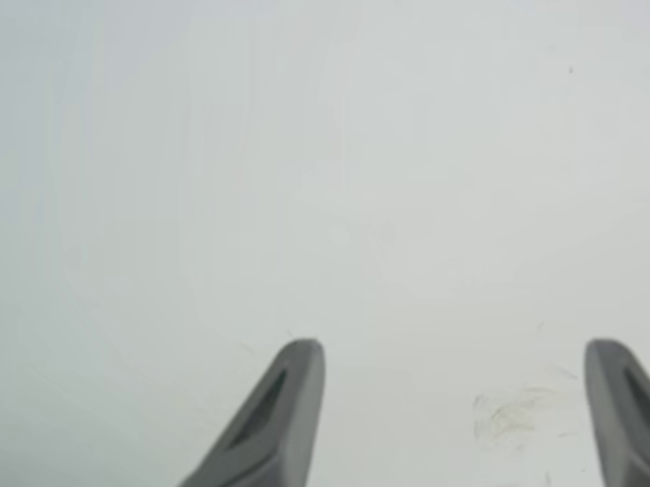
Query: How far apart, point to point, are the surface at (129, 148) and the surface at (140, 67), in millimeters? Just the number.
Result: 51
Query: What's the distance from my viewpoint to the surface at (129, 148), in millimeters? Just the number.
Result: 461
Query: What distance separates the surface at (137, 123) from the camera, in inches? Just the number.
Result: 18.0
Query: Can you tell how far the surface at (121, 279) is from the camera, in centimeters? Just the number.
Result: 48.3
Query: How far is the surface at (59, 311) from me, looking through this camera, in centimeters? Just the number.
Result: 49.0
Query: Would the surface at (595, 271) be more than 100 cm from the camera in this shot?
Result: no
